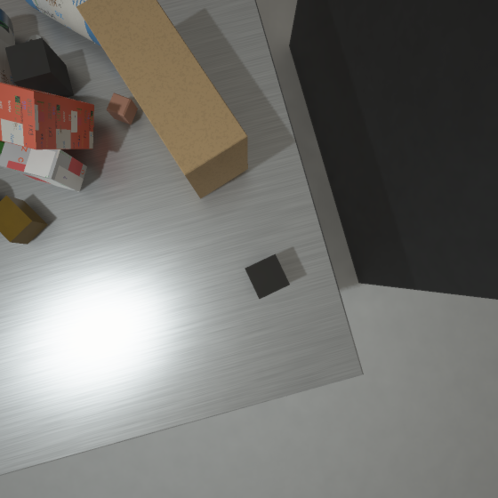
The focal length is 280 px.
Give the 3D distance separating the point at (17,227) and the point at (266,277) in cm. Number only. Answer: 26.7
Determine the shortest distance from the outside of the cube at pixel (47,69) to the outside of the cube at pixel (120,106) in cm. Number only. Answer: 5.6
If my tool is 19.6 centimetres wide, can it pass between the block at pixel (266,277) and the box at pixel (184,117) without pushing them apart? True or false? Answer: false
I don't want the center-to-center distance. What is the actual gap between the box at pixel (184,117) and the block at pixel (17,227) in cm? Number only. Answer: 16.2
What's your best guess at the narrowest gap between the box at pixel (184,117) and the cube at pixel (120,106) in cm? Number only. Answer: 0.4
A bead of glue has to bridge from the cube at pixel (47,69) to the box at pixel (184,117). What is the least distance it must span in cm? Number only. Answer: 5.7
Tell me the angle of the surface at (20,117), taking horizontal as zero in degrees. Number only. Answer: 25
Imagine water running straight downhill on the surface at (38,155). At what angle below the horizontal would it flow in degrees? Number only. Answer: 0
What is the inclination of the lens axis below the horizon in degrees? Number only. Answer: 86
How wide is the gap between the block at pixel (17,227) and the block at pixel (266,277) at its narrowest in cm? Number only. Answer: 23.0
